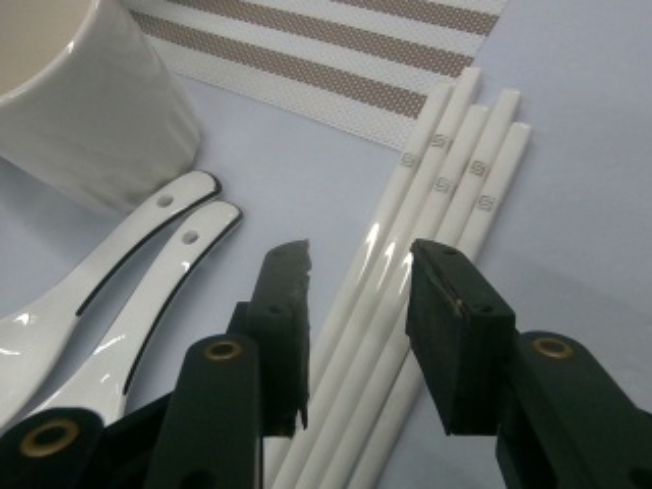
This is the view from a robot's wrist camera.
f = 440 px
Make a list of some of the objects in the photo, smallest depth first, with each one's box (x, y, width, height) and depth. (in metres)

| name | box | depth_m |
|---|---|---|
| white chopstick | [304, 90, 216, 397] | 0.128 |
| white chopstick | [344, 122, 188, 367] | 0.128 |
| white chopstick | [295, 106, 194, 383] | 0.130 |
| white ceramic spoon | [26, 202, 214, 224] | 0.139 |
| white chopstick | [265, 84, 189, 401] | 0.156 |
| white chopstick | [271, 69, 210, 420] | 0.158 |
| striped woven placemat | [126, 0, 379, 149] | 0.181 |

